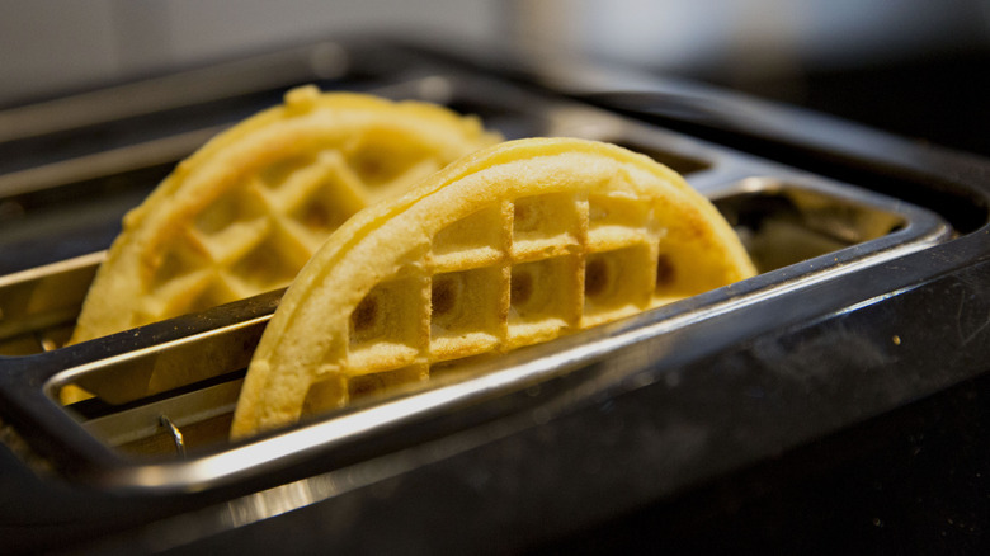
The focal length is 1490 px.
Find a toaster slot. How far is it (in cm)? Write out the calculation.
Position in the image: (213, 362)
Opposite edges: (74, 413), (930, 216)
Apparent size = sqrt((930 - 74)^2 + (413 - 216)^2) = 878 px
Actual size: about 14.8 cm
Distance = focal length * actual size / apparent size = 1490 * 14.8 / 878 = 25.1 cm
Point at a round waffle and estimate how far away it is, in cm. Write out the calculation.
Position in the image: (482, 272)
Opposite edges: (254, 356), (699, 196)
Apparent size = sqrt((699 - 254)^2 + (356 - 196)^2) = 473 px
Actual size: about 7.9 cm
Distance = focal length * actual size / apparent size = 1490 * 7.9 / 473 = 24.9 cm
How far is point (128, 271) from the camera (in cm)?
27.9
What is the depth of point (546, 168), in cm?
24.6
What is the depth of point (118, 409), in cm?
24.5
